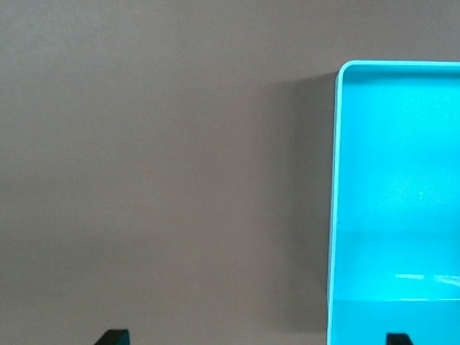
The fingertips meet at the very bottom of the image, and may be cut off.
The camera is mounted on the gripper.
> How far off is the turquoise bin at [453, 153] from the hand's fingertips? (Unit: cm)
43.1cm
